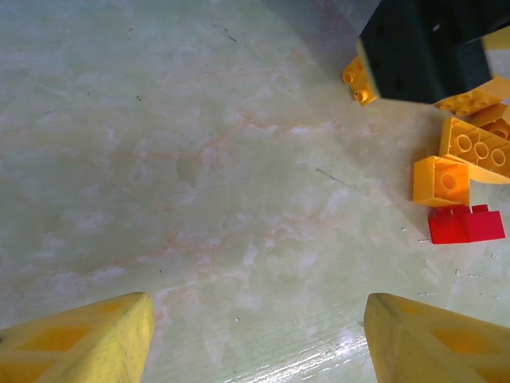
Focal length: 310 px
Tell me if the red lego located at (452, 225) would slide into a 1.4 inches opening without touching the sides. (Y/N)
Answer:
Y
